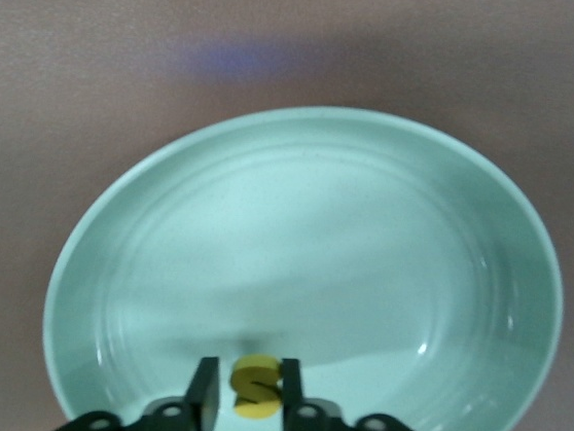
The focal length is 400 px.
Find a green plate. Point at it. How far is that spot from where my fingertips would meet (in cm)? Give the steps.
Where the fingertips would meet: at (252, 383), depth ~ 16.4 cm
Green plate: at (358, 257), depth ~ 16.1 cm
Ahead = object depth - fingertip depth = 16.1 - 16.4 = -0.3 cm
Right of the fingertips ~ 4.3 cm
Down from the fingertips ~ -5.2 cm
Distance = sqrt(ahead**2 + right**2 + down**2) = sqrt((-0.3)**2 + 4.3**2 + (-5.2)**2) = 6.8 cm
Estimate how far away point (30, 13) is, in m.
0.126
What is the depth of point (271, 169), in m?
0.141
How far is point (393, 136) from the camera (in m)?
0.127
